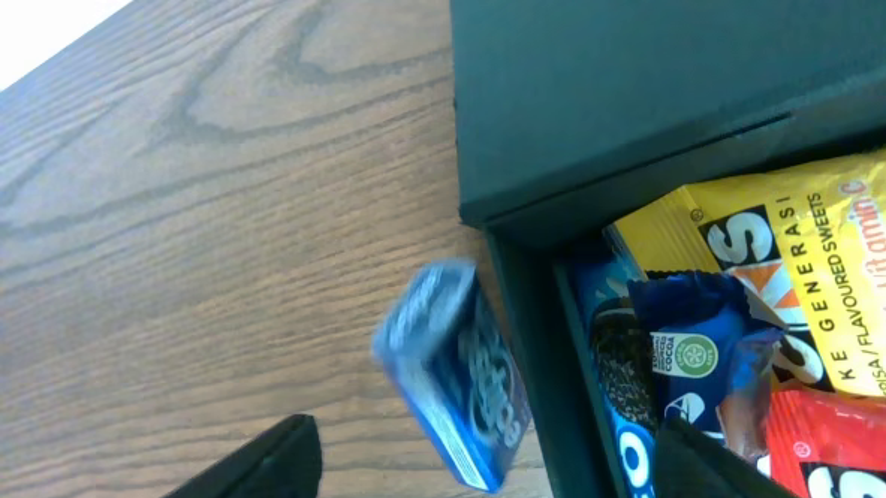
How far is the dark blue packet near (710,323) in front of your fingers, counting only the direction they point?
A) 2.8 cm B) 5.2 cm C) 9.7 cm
A
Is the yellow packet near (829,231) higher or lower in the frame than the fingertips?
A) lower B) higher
B
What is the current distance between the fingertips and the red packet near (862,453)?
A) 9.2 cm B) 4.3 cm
A
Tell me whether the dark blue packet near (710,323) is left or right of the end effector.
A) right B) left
A
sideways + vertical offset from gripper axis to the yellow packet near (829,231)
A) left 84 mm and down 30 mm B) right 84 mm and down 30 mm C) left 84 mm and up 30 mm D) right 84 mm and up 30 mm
D
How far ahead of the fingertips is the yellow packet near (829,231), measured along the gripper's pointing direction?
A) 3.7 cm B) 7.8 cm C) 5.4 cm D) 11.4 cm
A
